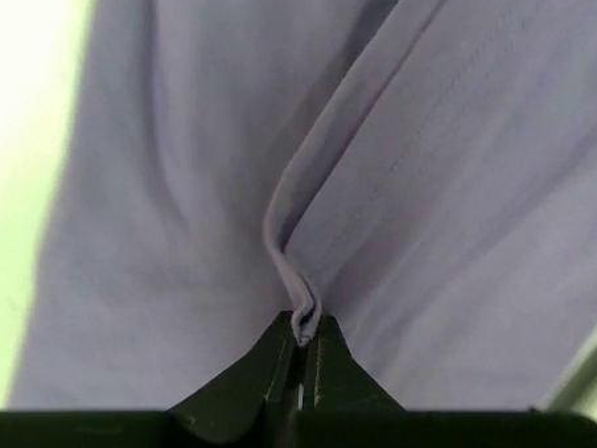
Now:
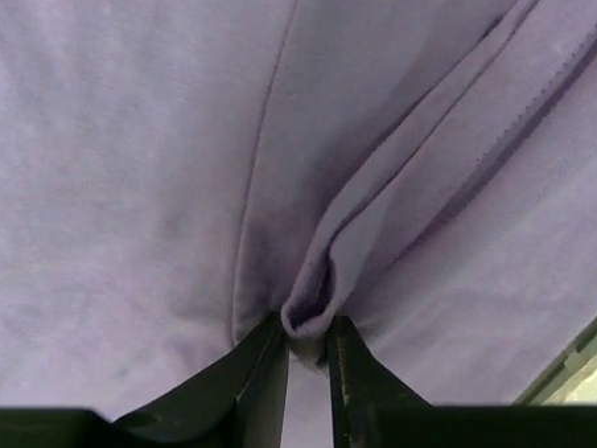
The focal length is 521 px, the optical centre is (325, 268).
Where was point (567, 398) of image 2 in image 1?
out of view
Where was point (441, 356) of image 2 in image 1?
hidden
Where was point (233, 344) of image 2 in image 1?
on the gripper
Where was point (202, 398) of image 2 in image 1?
on the gripper
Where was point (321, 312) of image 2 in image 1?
moved
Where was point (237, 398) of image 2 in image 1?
on the gripper
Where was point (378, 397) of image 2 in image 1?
on the gripper
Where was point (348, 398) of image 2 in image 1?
on the gripper
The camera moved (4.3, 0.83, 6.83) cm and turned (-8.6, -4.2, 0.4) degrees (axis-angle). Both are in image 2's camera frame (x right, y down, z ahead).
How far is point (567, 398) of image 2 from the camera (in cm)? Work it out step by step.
In image 1: out of view, so can't triangulate
Depth ~ 22.0 cm
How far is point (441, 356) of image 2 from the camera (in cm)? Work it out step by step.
In image 1: hidden, so can't triangulate
Depth ~ 18.3 cm
